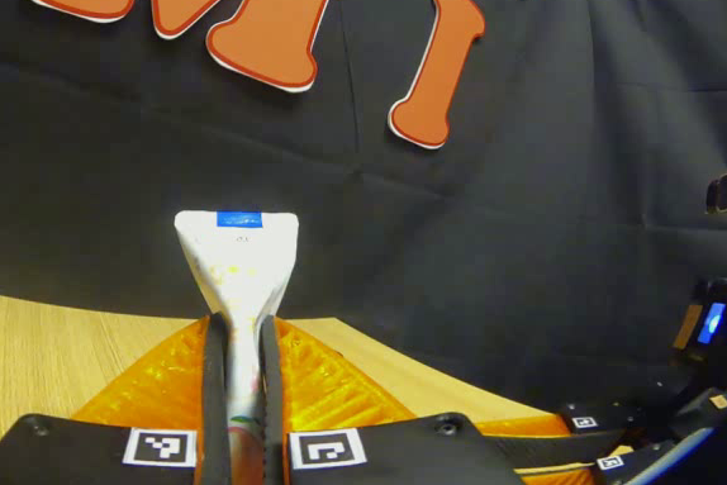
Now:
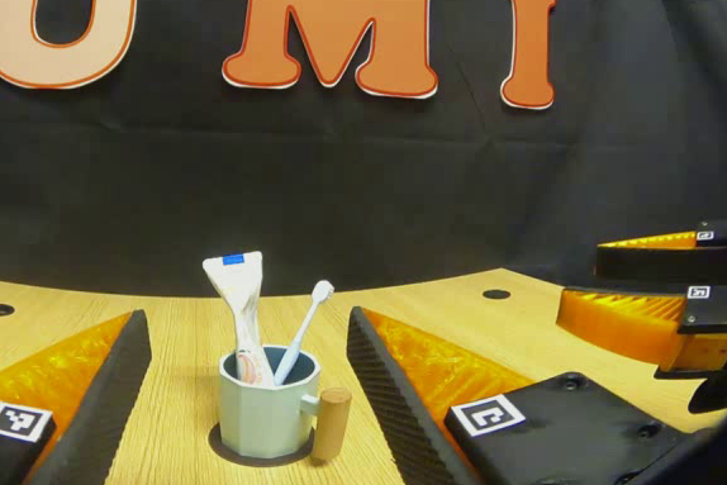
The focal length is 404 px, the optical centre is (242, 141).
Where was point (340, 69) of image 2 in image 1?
[188, 18]
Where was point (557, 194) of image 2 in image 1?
[425, 251]
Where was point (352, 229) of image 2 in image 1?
[138, 244]
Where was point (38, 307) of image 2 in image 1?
out of view
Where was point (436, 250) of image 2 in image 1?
hidden
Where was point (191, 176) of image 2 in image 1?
out of view
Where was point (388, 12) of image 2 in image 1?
out of view
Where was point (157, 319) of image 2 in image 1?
out of view
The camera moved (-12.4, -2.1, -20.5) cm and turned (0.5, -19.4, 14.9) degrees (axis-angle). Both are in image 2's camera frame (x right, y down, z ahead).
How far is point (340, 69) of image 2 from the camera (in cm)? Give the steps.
Same point in image 1: (188, 18)
Lens distortion: too large to triangulate
Depth by eye ≈ 67.2 cm
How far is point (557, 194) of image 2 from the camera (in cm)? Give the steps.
Same point in image 1: (425, 251)
Lens distortion: too large to triangulate
Depth by eye ≈ 79.5 cm
